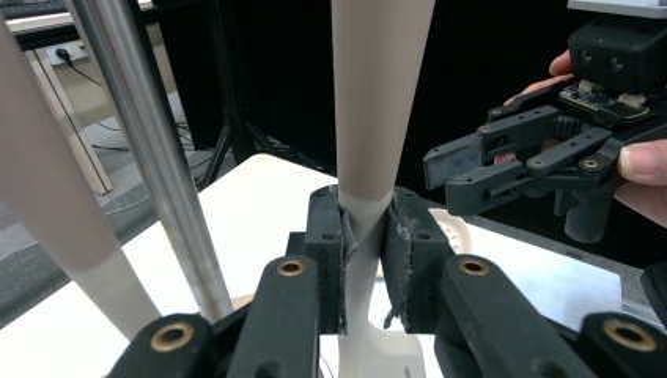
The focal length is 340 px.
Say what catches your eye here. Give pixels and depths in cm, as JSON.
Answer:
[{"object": "pole", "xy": [148, 158], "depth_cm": 12.2}]

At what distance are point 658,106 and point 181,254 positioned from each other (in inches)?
9.71

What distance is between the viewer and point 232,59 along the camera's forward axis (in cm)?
127.6

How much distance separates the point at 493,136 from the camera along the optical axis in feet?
0.671

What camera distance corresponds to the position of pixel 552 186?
172 mm

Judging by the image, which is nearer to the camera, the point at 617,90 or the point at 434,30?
the point at 617,90

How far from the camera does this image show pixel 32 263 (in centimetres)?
127.7

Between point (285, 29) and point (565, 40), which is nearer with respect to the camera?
point (565, 40)

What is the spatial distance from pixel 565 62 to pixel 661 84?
2.09 inches

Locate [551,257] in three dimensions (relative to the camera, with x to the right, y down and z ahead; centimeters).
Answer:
(27.0, 8.5, 41.4)

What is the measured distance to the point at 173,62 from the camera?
48.46 inches

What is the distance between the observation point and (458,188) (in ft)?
0.571

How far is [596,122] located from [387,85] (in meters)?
0.184

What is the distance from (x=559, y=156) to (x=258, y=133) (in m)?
1.392

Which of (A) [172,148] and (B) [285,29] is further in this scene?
(B) [285,29]

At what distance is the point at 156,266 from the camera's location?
457mm

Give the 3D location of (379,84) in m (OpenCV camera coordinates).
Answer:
(0.009, -0.020, 0.065)

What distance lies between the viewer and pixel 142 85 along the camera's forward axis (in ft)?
0.349
